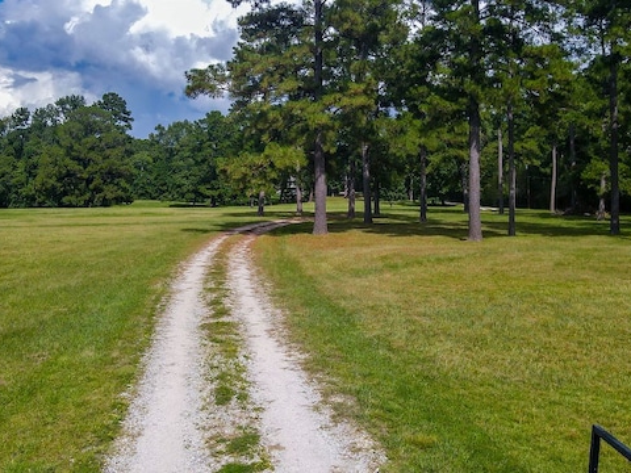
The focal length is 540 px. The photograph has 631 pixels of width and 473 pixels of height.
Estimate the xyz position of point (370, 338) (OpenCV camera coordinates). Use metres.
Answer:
(1.03, 1.92, 10.20)

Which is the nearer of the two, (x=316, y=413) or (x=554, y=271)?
(x=316, y=413)

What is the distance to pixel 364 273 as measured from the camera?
17492 mm

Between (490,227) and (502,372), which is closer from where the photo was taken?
(502,372)

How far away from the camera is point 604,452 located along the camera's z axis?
18.9 ft

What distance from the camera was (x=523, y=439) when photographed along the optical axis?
6070mm

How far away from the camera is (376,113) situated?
3708 centimetres

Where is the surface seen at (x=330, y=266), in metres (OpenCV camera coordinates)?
(0.54, 1.05, 19.17)

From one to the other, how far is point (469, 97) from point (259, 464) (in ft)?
76.6

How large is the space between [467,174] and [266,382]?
5647 centimetres

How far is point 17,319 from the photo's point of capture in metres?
11.7

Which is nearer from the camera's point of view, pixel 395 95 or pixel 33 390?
pixel 33 390

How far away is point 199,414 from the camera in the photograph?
658cm

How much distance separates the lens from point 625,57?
2632 centimetres

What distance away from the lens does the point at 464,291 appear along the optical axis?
14465 mm

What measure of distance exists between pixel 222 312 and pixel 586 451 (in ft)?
26.5

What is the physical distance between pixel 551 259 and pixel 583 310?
7.86 m

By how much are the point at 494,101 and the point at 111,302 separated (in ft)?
60.1

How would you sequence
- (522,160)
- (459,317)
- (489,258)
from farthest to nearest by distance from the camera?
1. (522,160)
2. (489,258)
3. (459,317)

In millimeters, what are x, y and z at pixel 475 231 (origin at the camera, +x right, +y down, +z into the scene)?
(7725, -223, 26163)

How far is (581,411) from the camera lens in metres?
6.82

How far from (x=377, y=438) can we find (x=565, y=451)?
1993 millimetres

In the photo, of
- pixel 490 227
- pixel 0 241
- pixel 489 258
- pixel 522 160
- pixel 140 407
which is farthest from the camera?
pixel 522 160
